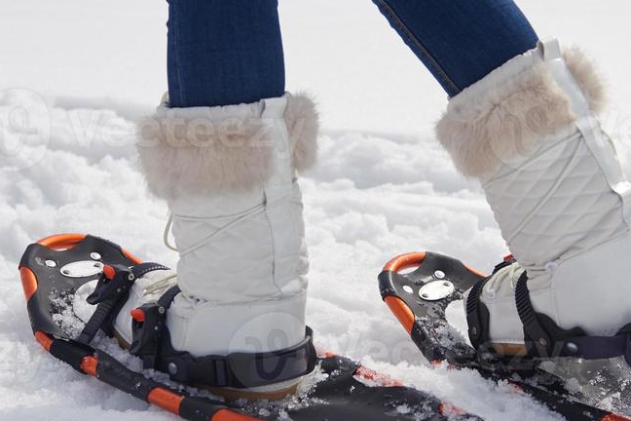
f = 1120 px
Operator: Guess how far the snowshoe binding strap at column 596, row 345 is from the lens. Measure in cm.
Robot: 116.9 centimetres.
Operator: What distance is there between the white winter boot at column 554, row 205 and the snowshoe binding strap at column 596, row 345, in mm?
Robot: 152 millimetres.
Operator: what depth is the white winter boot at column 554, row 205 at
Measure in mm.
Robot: 1179 millimetres.
